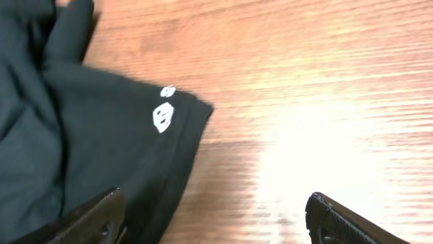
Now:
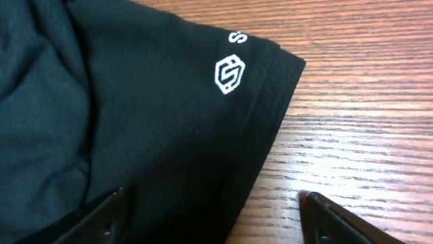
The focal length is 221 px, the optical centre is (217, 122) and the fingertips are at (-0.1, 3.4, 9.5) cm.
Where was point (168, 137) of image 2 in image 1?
[121, 167]
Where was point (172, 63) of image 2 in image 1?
[123, 113]
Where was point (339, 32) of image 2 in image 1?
[241, 82]
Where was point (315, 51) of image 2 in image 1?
[225, 96]
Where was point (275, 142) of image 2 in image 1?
[197, 164]
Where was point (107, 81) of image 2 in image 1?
[75, 127]
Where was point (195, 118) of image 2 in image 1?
[141, 151]
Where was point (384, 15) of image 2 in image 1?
[269, 69]
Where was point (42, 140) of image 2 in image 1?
[26, 177]
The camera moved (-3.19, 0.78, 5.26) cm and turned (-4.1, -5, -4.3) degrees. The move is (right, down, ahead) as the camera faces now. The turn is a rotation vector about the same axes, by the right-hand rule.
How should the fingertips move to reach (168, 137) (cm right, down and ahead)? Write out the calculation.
Same point in image 1: (121, 167)
Lens distortion: small, but the shift is too small to rely on once the turn is undone
Depth ≈ 11.0 cm
Right of the camera = (x − centre x) × depth ÷ focal length = (168 − 217) × 11.0 ÷ 221 = -2.4 cm
Down from the camera = (y − centre y) × depth ÷ focal length = (137 − 122) × 11.0 ÷ 221 = 0.7 cm
Offset = (right, down, depth) − fingertips = (-2.4, 0.7, 11.0) − (-0.1, 3.4, 9.5) = (-2.3, -2.7, 1.5) cm
If I closed now, would that point be between the fingertips? no
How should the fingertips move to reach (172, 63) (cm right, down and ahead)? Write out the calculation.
Same point in image 1: (123, 113)
Lens distortion: small
Corrected for the turn = (123, 113) rotated by (4.1, 5, 4.3) degrees = (146, 91)
Disparity in y = 91 − 63 = 28 px
Pixels from centre = 91 − 122 = -31 px
Depth = (focal length × move down − pixels from centre × move ahead) ÷ disparity = (221 × 0.78 − (-31) × 5.26) ÷ 28 = (172.38 − (-163.06)) ÷ 28 = 335.44 ÷ 28 = 12.0 cm
Right of the camera = (x − centre x) × depth ÷ focal length = (172 − 217) × 12.0 ÷ 221 = -2.4 cm
Down from the camera = (y − centre y) × depth ÷ focal length = (63 − 122) × 12.0 ÷ 221 = -3.2 cm
Offset = (right, down, depth) − fingertips = (-2.4, -3.2, 12.0) − (-0.1, 3.4, 9.5) = (-2.3, -6.6, 2.5) cm
If I closed now, would that point be between the fingertips? no
